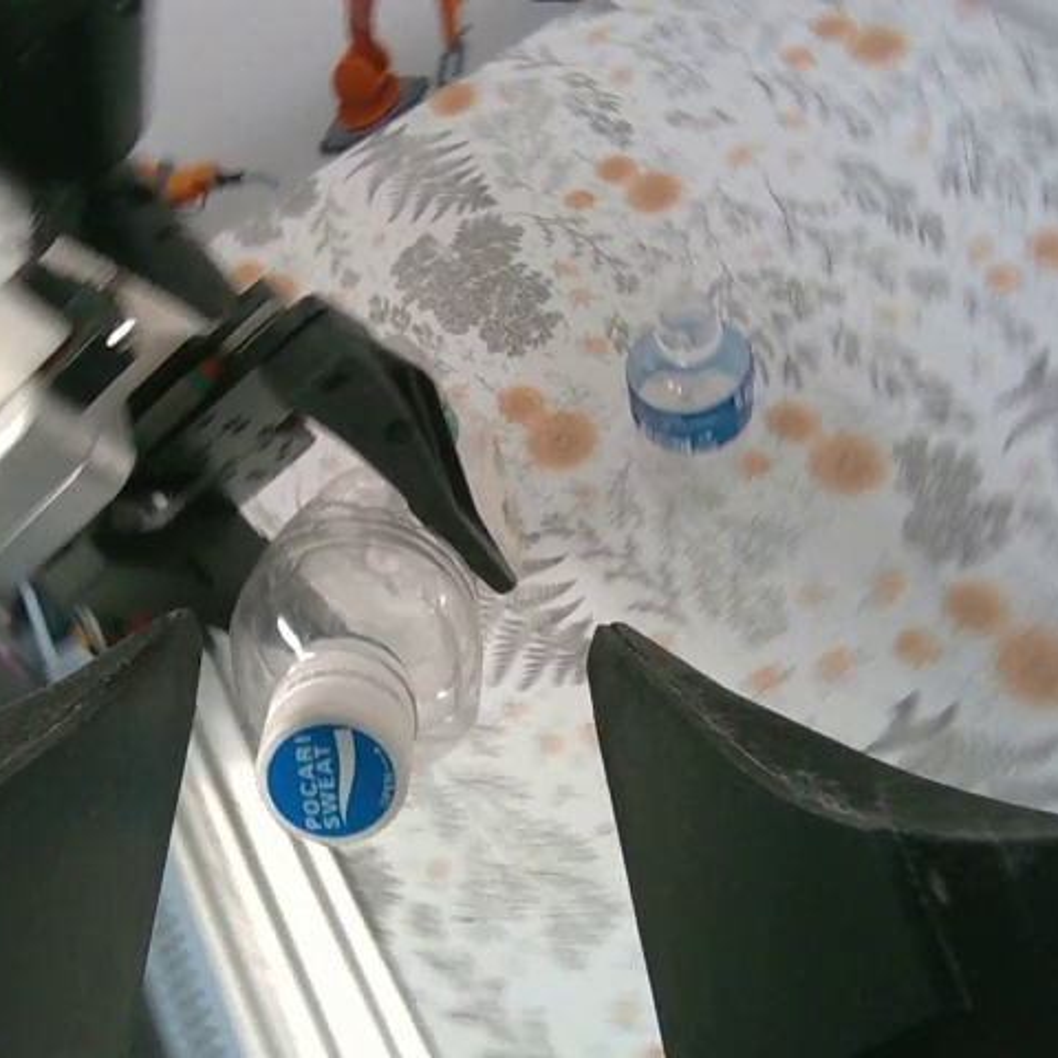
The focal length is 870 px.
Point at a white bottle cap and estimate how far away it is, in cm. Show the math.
Position in the image: (342, 717)
Edges: (317, 840), (360, 644)
Apparent size = sqrt((360 - 317)^2 + (840 - 644)^2) = 201 px
True size: about 4.0 cm
Distance = focal length * true size / apparent size = 870 * 4.0 / 201 = 17.3 cm
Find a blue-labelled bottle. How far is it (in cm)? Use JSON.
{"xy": [691, 364], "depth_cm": 42.4}
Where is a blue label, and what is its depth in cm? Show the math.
Position in the image: (327, 776)
Edges: (267, 781), (395, 781)
Apparent size = 395 - 267 = 128 px
True size: about 2.4 cm
Distance = focal length * true size / apparent size = 870 * 2.4 / 128 = 16.3 cm
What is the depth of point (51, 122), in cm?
20.5
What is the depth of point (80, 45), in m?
0.190
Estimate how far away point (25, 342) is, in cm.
15.3
